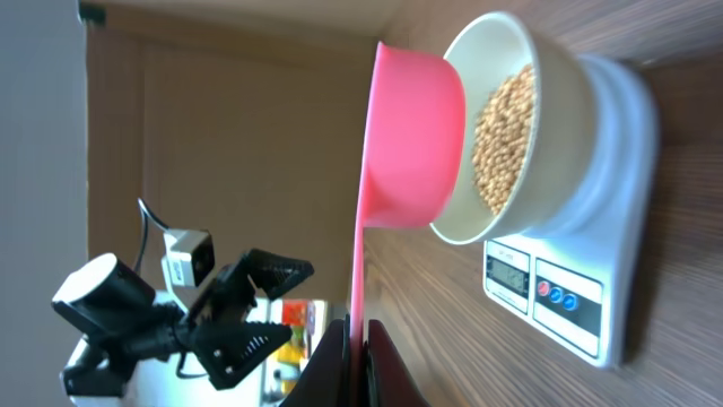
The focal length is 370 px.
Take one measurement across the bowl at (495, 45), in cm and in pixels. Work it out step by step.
Actual size ≈ 12.6 cm
Edges: (508, 234), (525, 27)
Apparent size = √((525 - 508)² + (234 - 27)²) = 208 px
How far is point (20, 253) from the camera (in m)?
2.112
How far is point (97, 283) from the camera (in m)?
0.340
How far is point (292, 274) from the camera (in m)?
0.407
